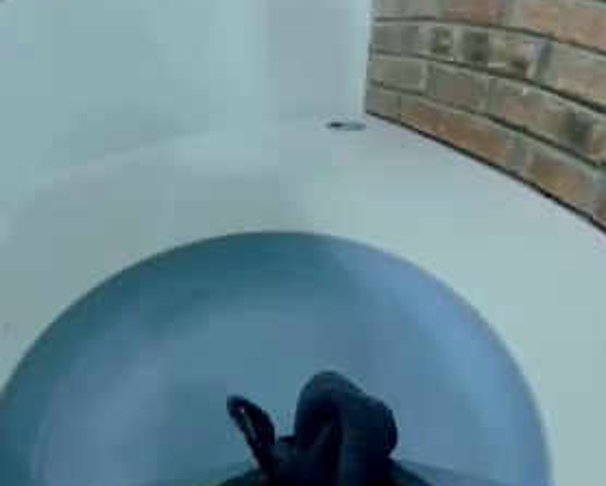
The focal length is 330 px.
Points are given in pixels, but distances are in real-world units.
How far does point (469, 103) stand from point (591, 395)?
419 millimetres

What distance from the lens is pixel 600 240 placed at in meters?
0.280

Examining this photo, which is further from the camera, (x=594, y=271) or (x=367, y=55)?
(x=367, y=55)

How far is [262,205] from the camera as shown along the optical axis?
0.325m

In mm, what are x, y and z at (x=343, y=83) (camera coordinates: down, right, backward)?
(-311, 75, -623)

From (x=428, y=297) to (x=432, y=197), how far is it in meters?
0.186

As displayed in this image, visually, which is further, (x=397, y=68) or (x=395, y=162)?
(x=397, y=68)

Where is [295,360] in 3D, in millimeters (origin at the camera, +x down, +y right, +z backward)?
(65, -5, -174)

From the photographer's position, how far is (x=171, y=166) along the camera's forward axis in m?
0.433

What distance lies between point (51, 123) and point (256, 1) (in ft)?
1.245

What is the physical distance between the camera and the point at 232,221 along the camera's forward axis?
0.302 metres

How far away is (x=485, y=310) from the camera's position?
0.203m

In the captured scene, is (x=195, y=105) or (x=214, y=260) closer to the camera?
(x=214, y=260)

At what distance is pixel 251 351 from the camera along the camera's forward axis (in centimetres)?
17.9

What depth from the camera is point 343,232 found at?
11.13 inches

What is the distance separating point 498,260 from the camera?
249mm

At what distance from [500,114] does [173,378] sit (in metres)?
0.476

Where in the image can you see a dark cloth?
[334,423]
